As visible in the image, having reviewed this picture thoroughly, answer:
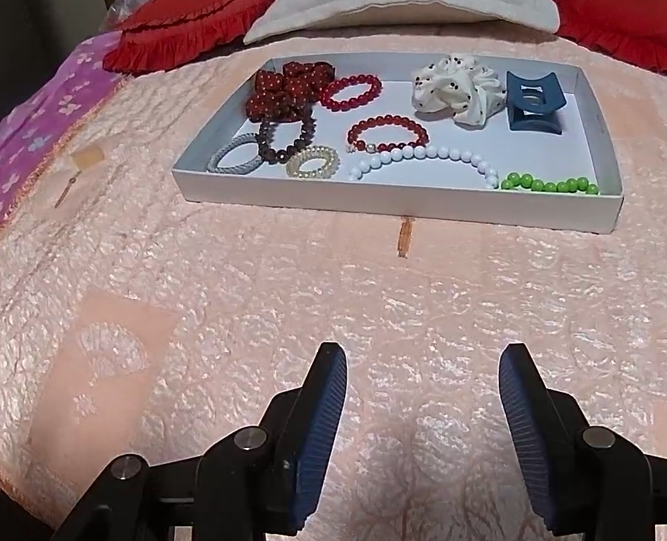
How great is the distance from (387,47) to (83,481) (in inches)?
20.99

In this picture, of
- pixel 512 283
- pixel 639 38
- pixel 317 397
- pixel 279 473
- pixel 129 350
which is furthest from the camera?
pixel 639 38

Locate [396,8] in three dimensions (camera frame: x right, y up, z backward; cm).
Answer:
(6.6, 32.7, -46.6)

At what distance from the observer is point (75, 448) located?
21.9 cm

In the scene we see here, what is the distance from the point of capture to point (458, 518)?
165 mm

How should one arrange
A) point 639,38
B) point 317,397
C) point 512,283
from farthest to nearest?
point 639,38
point 512,283
point 317,397

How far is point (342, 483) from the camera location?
7.37 inches

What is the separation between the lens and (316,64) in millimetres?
420

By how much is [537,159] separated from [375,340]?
197mm

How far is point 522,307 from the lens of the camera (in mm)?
227

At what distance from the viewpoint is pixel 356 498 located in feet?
0.596

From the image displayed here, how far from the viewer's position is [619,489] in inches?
2.15

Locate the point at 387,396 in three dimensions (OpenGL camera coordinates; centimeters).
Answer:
(2.6, -6.4, -21.1)

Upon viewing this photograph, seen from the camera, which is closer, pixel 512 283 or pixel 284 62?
pixel 512 283

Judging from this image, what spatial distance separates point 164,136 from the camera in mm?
433

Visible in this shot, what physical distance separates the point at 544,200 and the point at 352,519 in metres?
0.217

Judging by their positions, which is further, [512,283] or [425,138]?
[425,138]

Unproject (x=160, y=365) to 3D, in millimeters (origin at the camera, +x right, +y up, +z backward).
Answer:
(-108, -59, -249)

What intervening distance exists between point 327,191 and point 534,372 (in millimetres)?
223

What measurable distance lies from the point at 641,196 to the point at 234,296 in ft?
0.986

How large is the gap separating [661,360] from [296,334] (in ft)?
0.684

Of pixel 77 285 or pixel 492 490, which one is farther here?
pixel 77 285

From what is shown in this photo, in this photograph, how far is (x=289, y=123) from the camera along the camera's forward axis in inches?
15.47
